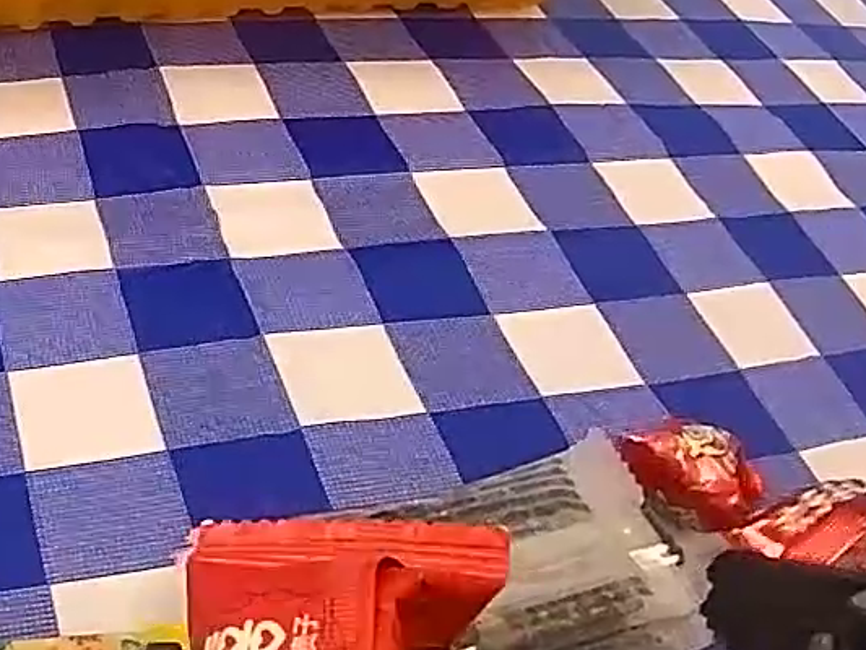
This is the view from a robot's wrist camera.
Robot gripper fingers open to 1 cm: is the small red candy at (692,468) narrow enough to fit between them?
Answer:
No
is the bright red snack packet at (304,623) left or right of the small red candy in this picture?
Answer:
Left
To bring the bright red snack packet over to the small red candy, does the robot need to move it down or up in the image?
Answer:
Up
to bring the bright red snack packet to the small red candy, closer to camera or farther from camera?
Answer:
Farther
